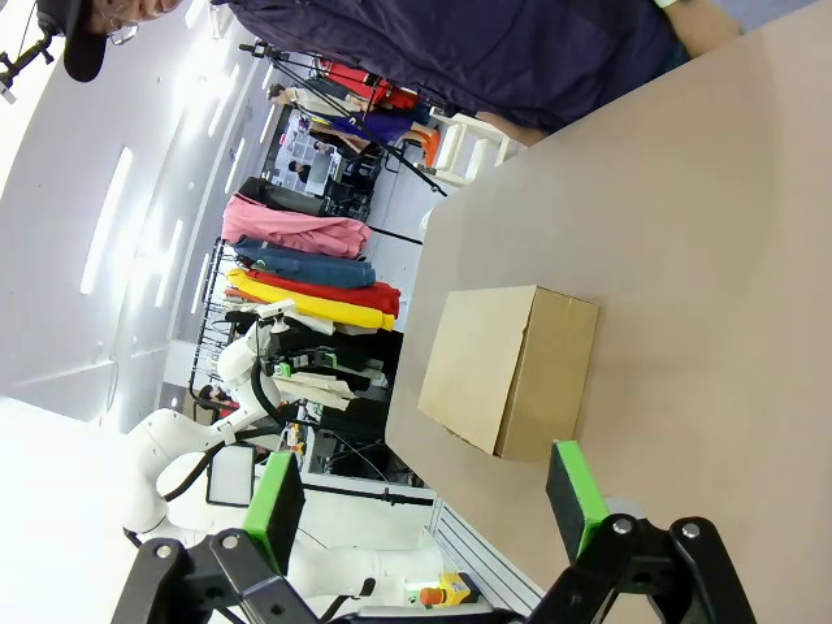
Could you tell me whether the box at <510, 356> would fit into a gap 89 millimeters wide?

No.

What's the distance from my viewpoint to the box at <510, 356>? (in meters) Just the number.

0.483

